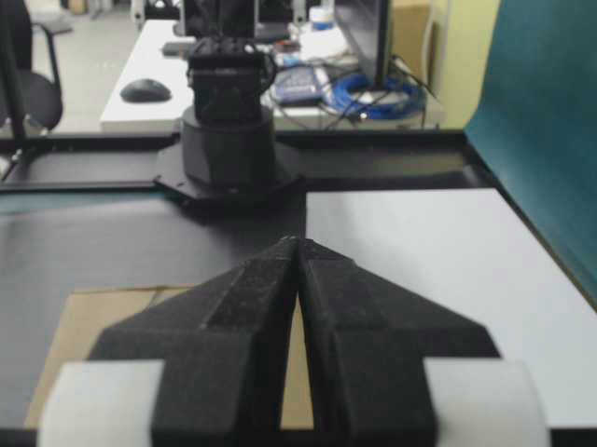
Input: how much deeper in the frame is the spot at pixel (223, 281) than the spot at pixel (210, 369)
Output: approx. 3 cm
Input: how much deeper in the frame is the spot at pixel (495, 60) than the spot at pixel (196, 79)
Output: approx. 19 cm
Input: how much deeper in the frame is the spot at pixel (529, 84) than the spot at pixel (348, 270)
Output: approx. 66 cm
Input: What is the true 3D distance from the spot at pixel (210, 369) to the spot at pixel (348, 270)?
Output: approx. 5 cm
